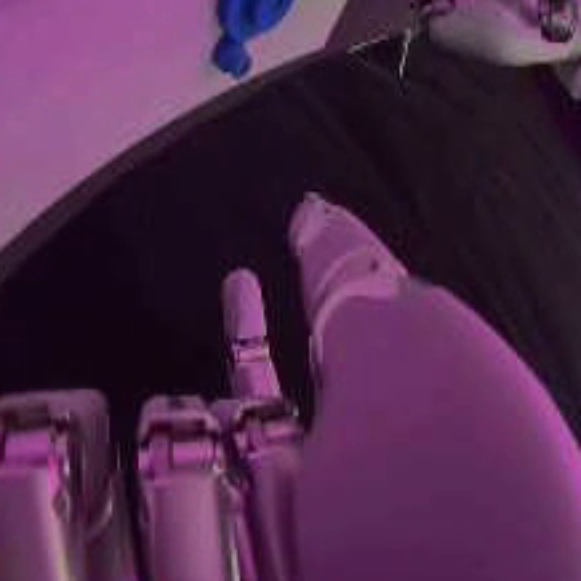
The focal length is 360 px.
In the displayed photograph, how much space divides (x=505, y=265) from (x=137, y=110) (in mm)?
1132

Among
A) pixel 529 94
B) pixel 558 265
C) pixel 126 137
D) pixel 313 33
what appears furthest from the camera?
pixel 529 94

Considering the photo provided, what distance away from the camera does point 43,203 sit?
0.604 ft

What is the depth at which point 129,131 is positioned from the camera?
0.215 m

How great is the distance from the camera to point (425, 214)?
921 mm

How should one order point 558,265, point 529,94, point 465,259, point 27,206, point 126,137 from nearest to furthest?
point 27,206, point 126,137, point 465,259, point 558,265, point 529,94

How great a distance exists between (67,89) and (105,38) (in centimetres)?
2.5

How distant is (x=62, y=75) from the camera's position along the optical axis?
0.142 meters

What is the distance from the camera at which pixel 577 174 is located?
67.83 inches

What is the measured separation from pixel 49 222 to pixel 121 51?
0.094 meters

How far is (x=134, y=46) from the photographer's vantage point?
169mm

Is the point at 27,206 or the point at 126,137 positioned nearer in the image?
the point at 27,206

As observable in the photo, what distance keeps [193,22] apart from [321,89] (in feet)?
2.579

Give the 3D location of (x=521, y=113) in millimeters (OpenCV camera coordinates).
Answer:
(1153, -784, 1565)

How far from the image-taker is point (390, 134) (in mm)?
974

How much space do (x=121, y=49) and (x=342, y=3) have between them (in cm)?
23.9

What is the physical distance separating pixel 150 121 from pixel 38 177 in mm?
82

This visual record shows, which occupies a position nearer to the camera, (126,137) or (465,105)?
(126,137)

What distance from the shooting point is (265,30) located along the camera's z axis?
8.62 inches

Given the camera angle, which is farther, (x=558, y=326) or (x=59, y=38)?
(x=558, y=326)

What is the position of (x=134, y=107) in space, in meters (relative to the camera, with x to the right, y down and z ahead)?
(-0.095, -0.091, 0.204)

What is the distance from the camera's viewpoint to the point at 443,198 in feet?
3.241

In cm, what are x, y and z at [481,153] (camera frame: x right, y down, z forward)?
(68.8, -43.1, 119.7)
